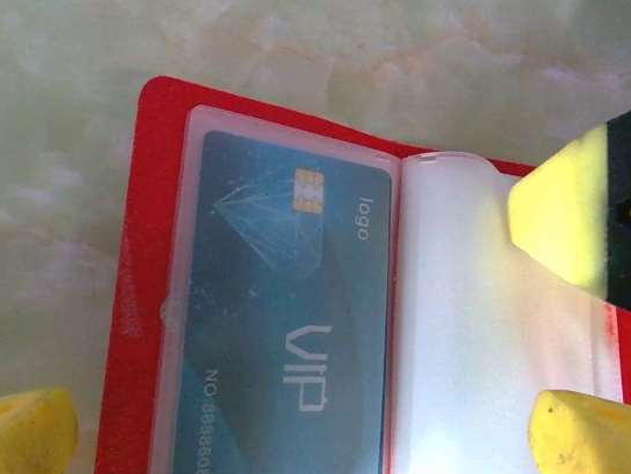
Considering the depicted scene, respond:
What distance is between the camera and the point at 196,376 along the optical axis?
98mm

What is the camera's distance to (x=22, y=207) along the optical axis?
110 millimetres

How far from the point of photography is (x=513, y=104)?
0.159m

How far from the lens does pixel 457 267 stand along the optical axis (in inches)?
5.05

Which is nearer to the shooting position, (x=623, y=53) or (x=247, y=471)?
(x=247, y=471)

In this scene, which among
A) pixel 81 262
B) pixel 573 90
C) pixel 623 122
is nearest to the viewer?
pixel 623 122

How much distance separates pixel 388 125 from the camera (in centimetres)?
14.4

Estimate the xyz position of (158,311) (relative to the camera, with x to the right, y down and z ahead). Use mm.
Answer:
(-34, 16, 97)

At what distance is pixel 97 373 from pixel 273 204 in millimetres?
60

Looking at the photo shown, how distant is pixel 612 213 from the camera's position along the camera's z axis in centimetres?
9.4

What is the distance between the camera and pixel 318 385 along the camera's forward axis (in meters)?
0.111

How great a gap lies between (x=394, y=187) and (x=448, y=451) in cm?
7.2

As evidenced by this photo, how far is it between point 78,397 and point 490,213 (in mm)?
119

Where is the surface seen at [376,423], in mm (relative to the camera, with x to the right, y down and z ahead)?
(15, 48, 117)

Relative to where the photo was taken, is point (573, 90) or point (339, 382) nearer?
point (339, 382)

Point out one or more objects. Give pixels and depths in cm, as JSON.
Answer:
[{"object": "card holder", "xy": [142, 313], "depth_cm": 9.5}]

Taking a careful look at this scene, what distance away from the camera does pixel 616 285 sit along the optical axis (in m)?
0.094

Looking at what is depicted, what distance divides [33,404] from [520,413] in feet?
0.395
